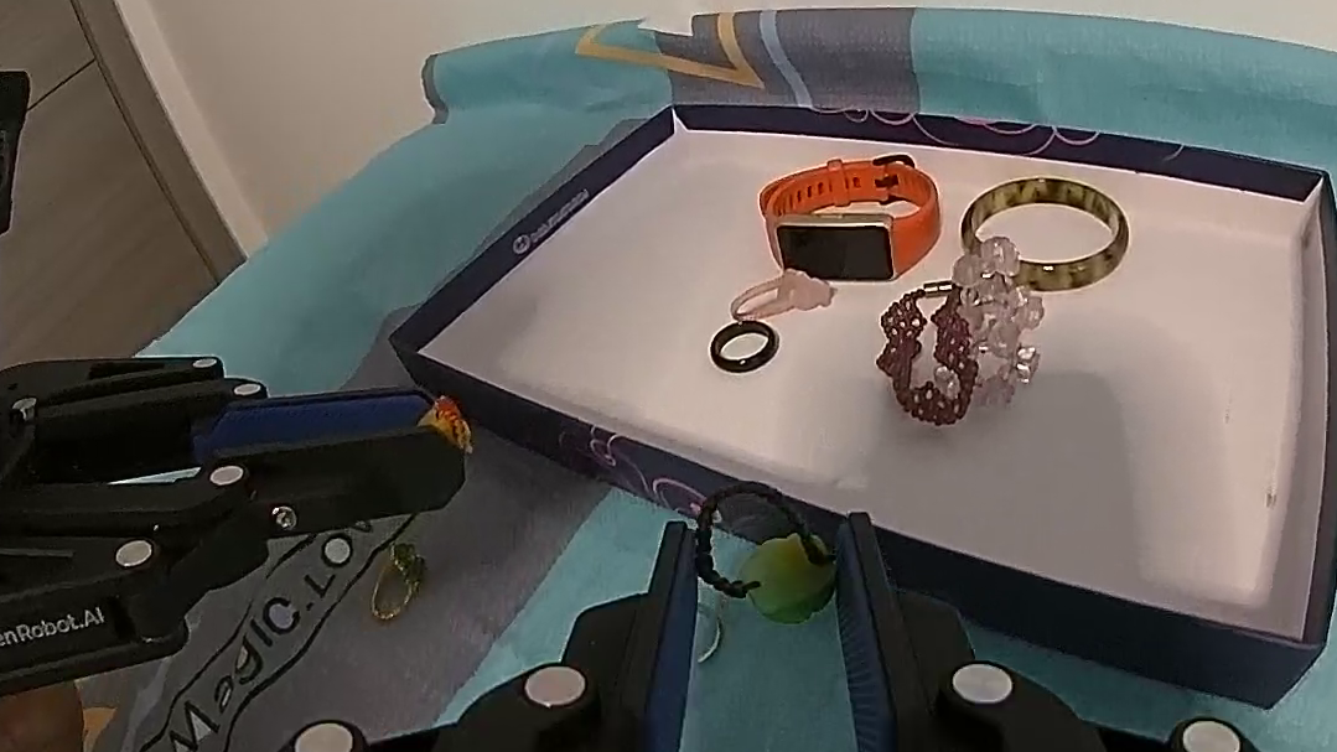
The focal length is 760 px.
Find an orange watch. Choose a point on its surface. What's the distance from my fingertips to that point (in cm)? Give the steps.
Where the fingertips would meet: at (767, 565), depth ≈ 12.9 cm
Orange watch: at (829, 240), depth ≈ 26.1 cm
Forward = object depth - fingertip depth = 26.1 - 12.9 = 13.2 cm
Right of the fingertips ≈ 2.3 cm
Down from the fingertips ≈ -7.7 cm
Distance = √(forward² + right² + down²) = √(13.2² + 2.3² + (-7.7)²) = 15.5 cm
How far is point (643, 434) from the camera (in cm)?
23.8
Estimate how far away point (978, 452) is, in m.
0.203
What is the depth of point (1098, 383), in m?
0.209
